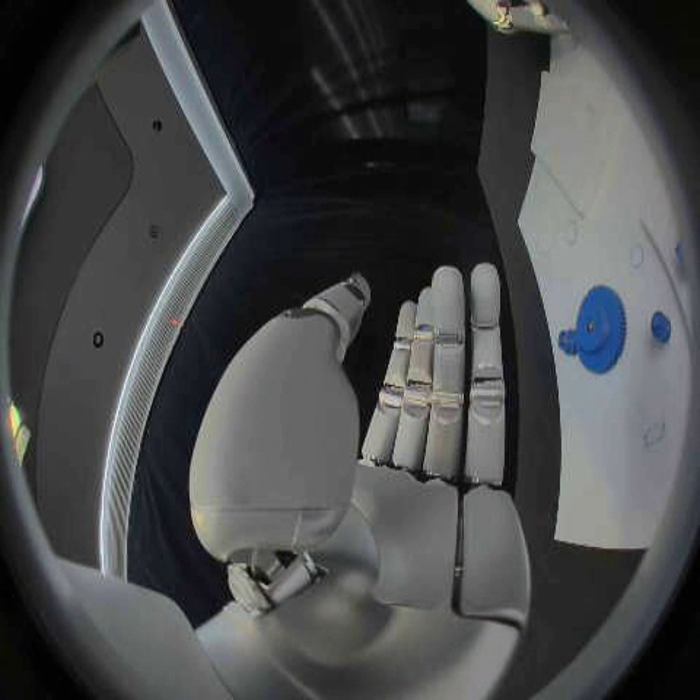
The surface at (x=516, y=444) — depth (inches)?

9.3 in

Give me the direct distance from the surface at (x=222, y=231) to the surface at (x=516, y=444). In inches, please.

70.2 in

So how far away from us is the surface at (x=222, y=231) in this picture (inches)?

47.1 in

